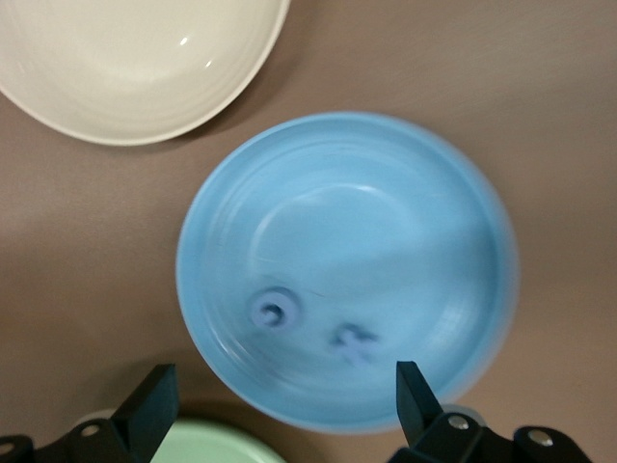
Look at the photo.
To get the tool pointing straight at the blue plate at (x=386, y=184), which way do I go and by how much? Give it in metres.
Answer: 0.057 m right / 0.081 m up.
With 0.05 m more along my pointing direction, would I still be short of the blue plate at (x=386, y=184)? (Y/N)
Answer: Y.
